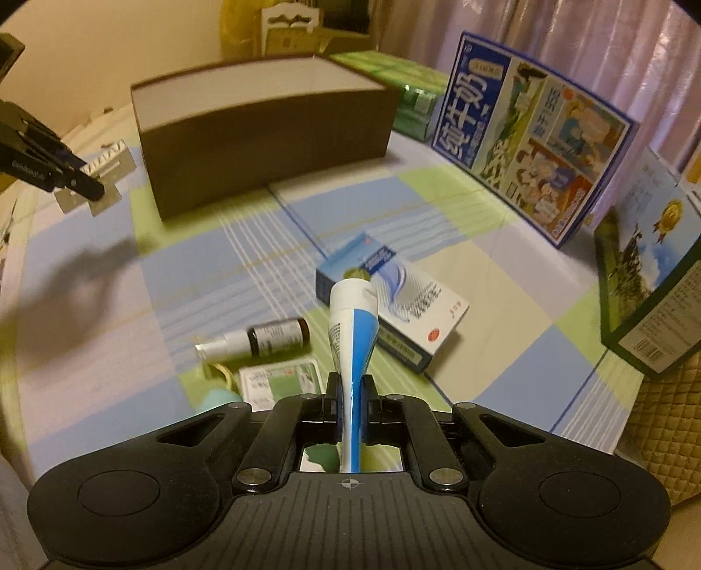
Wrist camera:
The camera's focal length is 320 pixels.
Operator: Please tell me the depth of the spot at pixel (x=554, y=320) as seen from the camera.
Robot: Looks like 32.5 cm.
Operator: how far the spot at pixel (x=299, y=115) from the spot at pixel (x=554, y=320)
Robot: 38.1 cm or so.
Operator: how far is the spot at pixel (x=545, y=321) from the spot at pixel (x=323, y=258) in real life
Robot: Somewhere around 25.5 cm.
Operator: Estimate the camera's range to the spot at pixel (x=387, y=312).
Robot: About 25.0 cm.
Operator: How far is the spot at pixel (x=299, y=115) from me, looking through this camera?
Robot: That's 33.7 cm.
